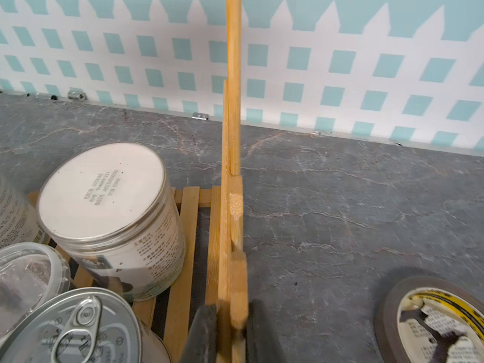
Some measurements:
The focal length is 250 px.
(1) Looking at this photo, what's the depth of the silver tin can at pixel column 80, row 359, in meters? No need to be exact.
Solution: 0.13 m.
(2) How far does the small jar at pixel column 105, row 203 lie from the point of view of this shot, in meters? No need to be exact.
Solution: 0.17 m.
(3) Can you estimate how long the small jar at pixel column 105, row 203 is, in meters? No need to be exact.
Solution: 0.12 m.
